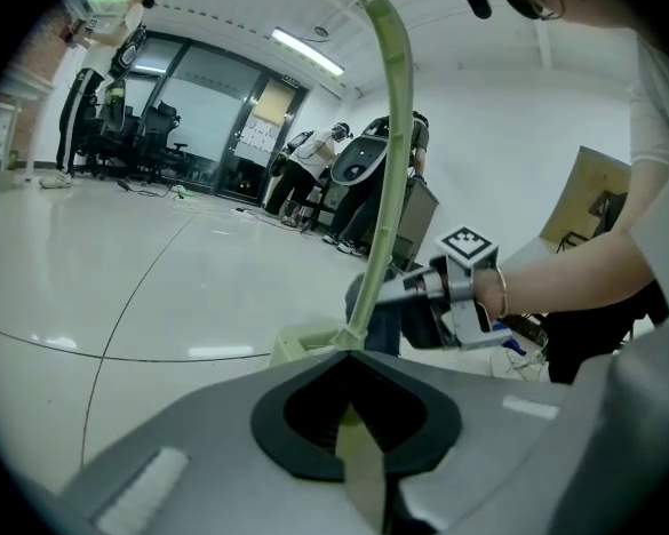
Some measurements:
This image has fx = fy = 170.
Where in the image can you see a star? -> This photo doesn't show any star.
Using depth, how far is the handle at (390, 151) from point (452, 247)? -> 149 mm
What's the depth to point (210, 286)? -> 316 mm
From where the camera is, is point (292, 344) the more distant one compared to point (432, 230)? (Y/N) -> N
